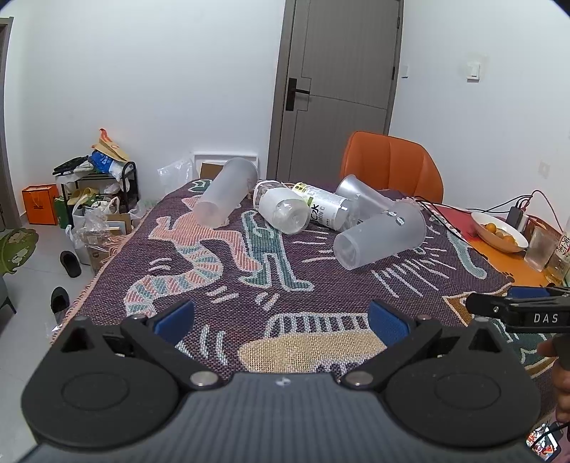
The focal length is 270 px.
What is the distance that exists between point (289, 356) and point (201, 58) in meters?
1.81

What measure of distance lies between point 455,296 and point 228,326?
32.2 centimetres

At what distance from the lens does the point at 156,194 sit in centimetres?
179.7

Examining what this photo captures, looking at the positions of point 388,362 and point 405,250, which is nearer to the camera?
point 388,362

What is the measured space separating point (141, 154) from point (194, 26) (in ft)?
3.20

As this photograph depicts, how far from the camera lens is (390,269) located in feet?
1.25

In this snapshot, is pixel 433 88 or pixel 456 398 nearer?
pixel 456 398

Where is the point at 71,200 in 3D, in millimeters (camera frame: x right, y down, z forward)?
(-1551, -278, 1489)

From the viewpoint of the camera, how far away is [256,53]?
141.2 centimetres

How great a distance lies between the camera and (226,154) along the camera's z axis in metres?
1.73

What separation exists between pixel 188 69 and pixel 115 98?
0.57 m

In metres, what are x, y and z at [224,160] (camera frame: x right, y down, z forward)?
(-0.391, -0.532, 1.737)

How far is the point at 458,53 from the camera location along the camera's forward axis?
0.88m

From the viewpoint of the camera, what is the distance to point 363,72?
1.51 m

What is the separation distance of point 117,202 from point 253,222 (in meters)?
1.46

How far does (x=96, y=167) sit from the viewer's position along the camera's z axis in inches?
56.31

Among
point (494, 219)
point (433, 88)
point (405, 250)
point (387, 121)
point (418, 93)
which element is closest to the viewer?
point (405, 250)

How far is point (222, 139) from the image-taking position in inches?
66.19

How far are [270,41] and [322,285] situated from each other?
1.71 meters

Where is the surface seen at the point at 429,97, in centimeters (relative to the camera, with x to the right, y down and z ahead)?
(86.6, -82.4, 120.9)

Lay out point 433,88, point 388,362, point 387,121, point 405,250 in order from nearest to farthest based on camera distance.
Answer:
point 388,362, point 405,250, point 433,88, point 387,121

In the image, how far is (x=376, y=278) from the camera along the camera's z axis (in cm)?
35.8

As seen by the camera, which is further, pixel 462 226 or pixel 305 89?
pixel 305 89
